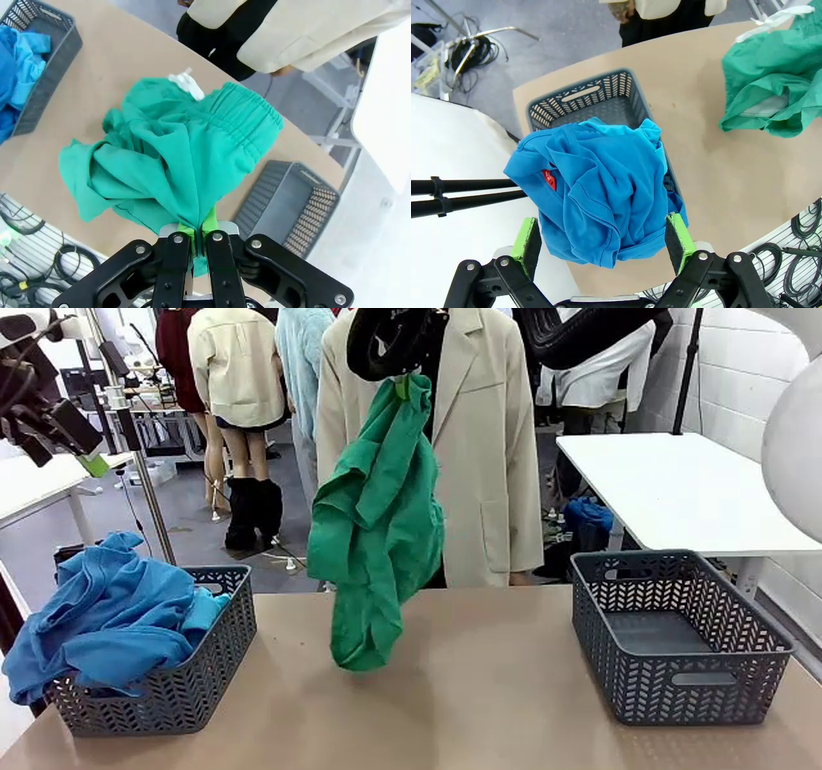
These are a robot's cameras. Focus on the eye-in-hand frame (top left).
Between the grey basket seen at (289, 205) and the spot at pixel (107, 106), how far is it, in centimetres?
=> About 58.0 centimetres.
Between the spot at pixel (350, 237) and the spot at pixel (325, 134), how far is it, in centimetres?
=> About 85.6 centimetres.
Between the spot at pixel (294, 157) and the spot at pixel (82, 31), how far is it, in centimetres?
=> About 70.7 centimetres.
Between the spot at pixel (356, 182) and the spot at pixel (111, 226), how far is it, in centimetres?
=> About 203.0 centimetres.
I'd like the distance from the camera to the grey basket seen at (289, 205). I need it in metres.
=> About 0.668 metres.
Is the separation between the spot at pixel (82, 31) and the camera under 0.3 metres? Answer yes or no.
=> No.
